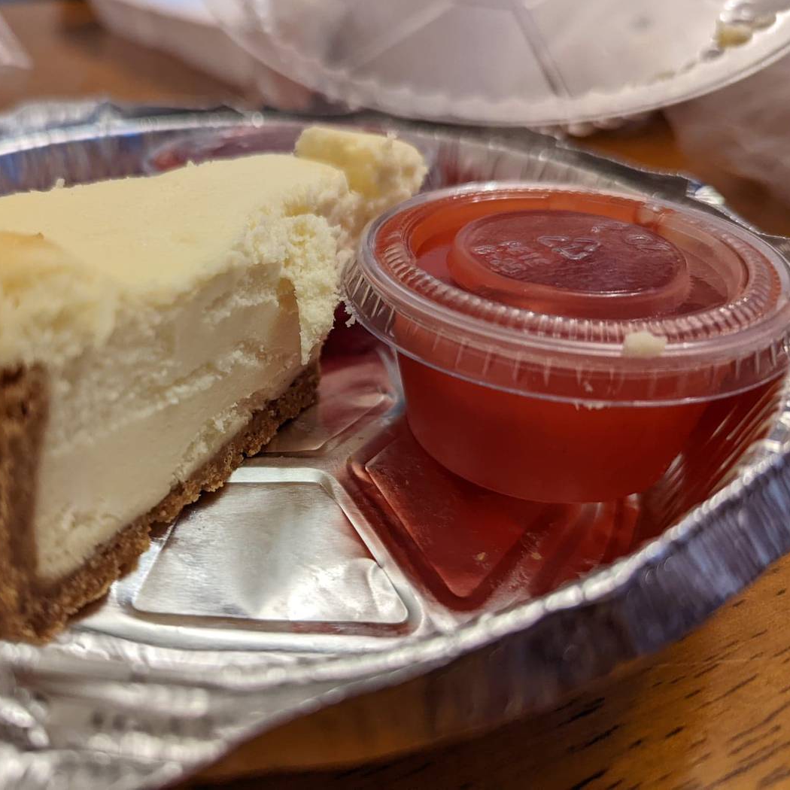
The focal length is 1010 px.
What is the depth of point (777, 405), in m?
0.163
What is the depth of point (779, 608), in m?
0.158
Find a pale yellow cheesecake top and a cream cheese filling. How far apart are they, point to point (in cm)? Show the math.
Pale yellow cheesecake top: at (114, 241), depth ≈ 16.0 cm
Cream cheese filling: at (159, 408), depth ≈ 16.5 cm
Gap in the image plane ≈ 2.7 cm
Depth gap = 16.5 - 16.0 = 0.5 cm
Straight-line distance = √(gap in the image plane² + depth gap²) = √(2.7² + 0.5²) = 2.7 cm
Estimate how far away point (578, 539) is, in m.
0.179
